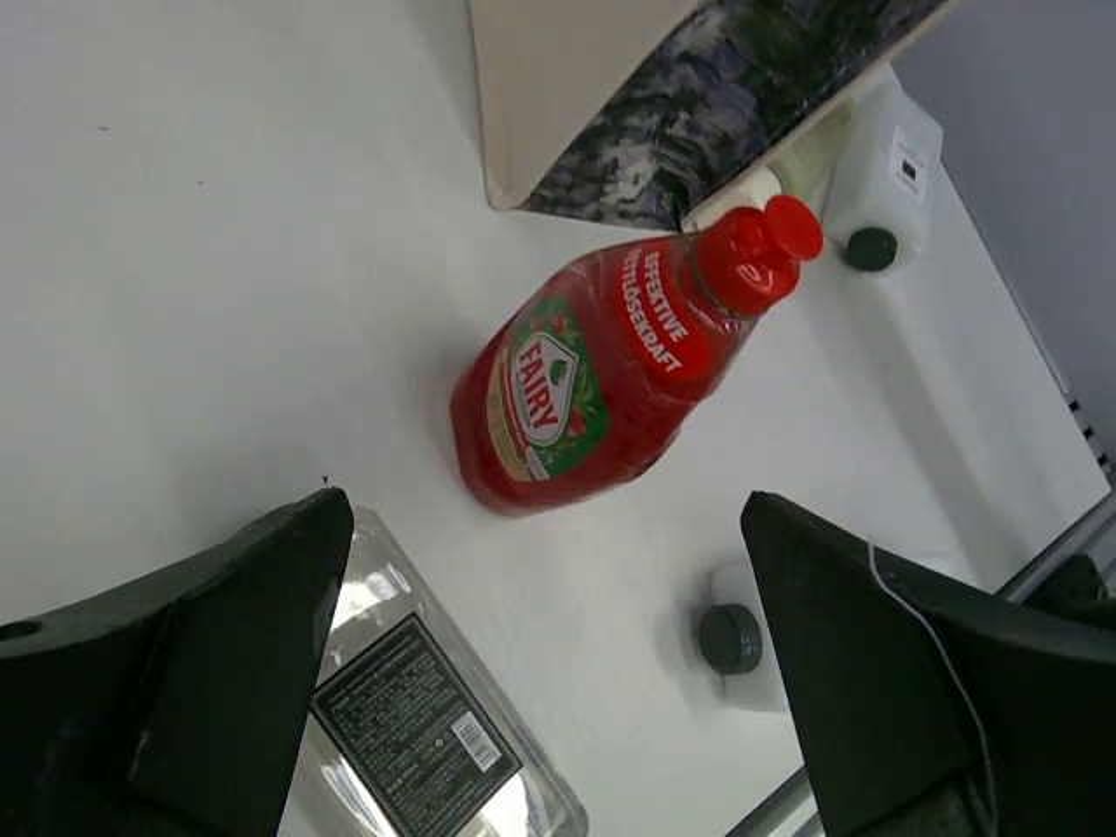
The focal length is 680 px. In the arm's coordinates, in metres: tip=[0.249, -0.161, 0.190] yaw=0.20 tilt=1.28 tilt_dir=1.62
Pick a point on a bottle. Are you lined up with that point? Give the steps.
Bottle: at (579, 393)
Going straight down, the gripper lands at: (392, 590)
Offset right in the picture ≈ 0.044 m
Offset up in the picture ≈ 0.064 m
Picture right, in the arm's axes = (cos(yaw), sin(yaw)) = (cos(0.20), sin(0.20)) = (0.980, 0.199)
Picture up, in the arm's axes = (-sin(yaw), cos(yaw)) = (-0.199, 0.980)
Move = offset right × picture right + offset up × picture up = 0.044 × (0.980, 0.199) + 0.064 × (-0.199, 0.980) = (0.030, 0.071) m
Goal = tip + move = (0.249, -0.161) + (0.030, 0.071) = (0.279, -0.090) m
Length of the move = √(0.030² + 0.071²) = 0.077 m
Lined up (within 0.02 m)? 0.077 ≥ 0.02, so no
